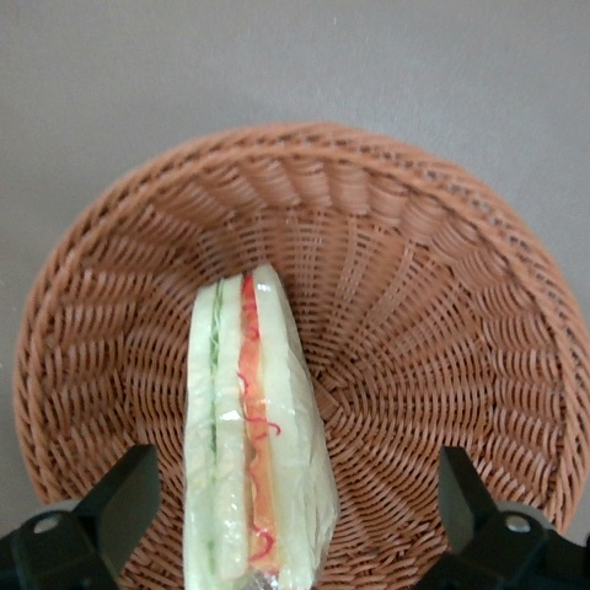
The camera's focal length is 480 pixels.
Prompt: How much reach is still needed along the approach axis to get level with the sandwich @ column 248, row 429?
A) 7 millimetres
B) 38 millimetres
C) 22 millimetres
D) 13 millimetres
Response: B

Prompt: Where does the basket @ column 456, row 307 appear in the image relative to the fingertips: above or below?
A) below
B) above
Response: B

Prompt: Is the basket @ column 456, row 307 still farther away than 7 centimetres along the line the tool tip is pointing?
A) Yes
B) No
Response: A

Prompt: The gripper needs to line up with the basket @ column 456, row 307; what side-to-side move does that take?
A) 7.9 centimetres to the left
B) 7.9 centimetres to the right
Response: B

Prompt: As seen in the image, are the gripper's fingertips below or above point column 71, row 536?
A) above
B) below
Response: A

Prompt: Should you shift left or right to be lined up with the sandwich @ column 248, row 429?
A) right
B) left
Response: B

